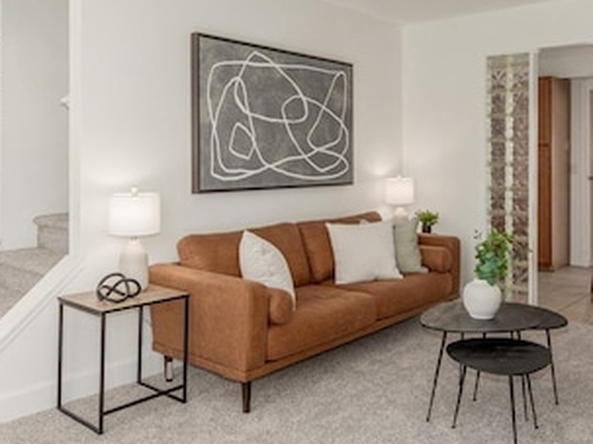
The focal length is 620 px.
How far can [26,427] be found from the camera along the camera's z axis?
3.24 metres

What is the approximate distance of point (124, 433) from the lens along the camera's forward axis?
3.12m

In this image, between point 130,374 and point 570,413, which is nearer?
point 570,413

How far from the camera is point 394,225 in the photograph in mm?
4704

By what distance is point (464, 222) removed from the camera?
5.33 m

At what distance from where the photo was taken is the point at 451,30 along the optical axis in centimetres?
528

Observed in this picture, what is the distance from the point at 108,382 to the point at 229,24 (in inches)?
91.7

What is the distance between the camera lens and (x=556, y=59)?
6.68m

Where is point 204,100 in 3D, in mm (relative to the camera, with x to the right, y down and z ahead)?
(-572, -780, 3965)

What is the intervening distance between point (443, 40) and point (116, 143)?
3141 millimetres

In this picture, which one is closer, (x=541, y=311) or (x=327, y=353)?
(x=541, y=311)

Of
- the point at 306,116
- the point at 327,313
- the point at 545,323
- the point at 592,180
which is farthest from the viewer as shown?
the point at 592,180

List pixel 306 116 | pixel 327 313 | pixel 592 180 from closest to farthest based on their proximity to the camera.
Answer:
pixel 327 313
pixel 306 116
pixel 592 180

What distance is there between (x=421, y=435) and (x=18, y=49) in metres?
3.55

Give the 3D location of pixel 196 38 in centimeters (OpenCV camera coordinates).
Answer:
(-62, -117, 389)

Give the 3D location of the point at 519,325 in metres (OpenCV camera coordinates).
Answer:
(1.10, 0.51, 3.02)

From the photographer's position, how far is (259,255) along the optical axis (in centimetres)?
376

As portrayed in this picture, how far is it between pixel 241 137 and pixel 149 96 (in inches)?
28.3

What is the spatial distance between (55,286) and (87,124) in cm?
87

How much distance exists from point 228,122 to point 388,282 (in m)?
1.54

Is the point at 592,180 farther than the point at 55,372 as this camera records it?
Yes

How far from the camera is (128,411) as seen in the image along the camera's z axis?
3391 mm

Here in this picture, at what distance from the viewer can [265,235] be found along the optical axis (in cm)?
421
